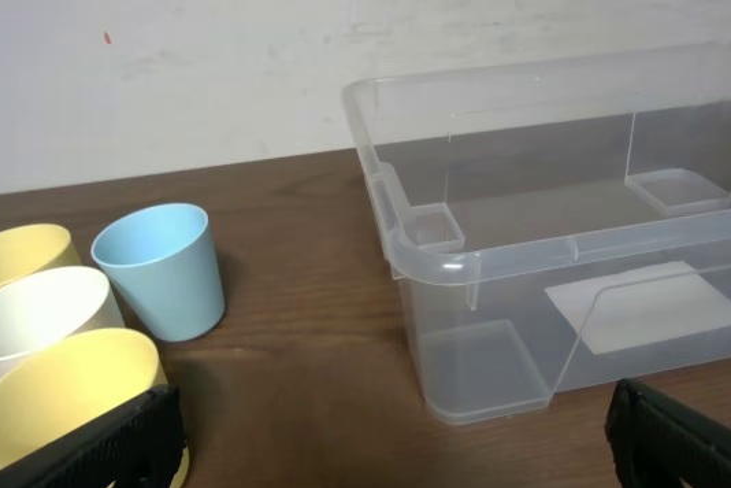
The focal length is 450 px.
Query: Which vertical edge of the frame is not the closest one to the container at [597, 206], right or left?
Result: left
Query: To fix the centring error on the pale yellow cup at [29, 248], should the camera be rotated left or right?
Result: left
Query: If the gripper pulled the pale yellow cup at [29, 248] sideways toward itself, which way would the pale yellow cup at [29, 248] slide, right or left, from the camera's view?
Result: right
